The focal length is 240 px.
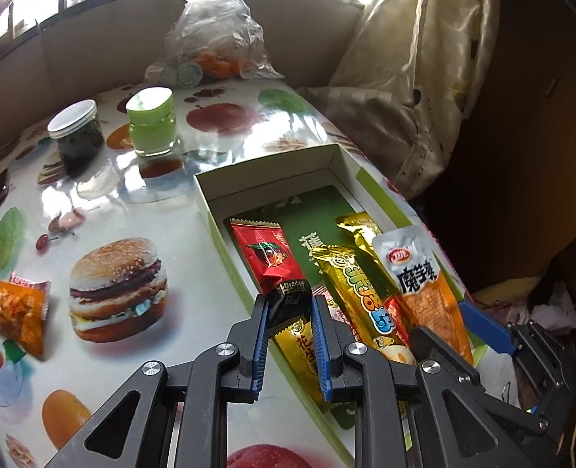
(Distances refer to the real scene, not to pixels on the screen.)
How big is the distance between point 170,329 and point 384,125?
57.4 cm

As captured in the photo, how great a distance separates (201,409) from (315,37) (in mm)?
690

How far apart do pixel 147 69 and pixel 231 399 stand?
0.47 meters

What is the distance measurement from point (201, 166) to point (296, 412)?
0.23 metres

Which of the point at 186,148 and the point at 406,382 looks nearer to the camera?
the point at 406,382

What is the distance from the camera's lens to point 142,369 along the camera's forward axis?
0.200 ft

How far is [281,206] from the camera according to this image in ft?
0.71

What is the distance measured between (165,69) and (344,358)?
0.45 m

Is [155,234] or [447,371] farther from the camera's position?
[155,234]

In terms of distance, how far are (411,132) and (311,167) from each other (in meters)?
0.43

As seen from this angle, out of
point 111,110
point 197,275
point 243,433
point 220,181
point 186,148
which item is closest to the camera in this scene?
point 243,433

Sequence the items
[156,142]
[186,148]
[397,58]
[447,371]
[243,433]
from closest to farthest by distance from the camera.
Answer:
[447,371], [243,433], [156,142], [186,148], [397,58]

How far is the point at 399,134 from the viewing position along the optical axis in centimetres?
51.4

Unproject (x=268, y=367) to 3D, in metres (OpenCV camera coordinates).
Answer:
(-0.013, 0.088, 0.143)

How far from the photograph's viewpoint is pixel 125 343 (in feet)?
0.42

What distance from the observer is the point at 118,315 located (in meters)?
0.14

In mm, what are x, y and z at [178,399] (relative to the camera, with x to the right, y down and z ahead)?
(-36, 54, 60)

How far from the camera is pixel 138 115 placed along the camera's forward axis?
18.6 cm

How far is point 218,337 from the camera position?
0.15 metres

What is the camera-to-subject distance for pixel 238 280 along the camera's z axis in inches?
5.69

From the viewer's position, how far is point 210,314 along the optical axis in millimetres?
156

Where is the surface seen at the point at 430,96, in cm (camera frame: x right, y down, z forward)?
(32.0, -31.2, 41.7)

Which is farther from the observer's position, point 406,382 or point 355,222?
point 355,222
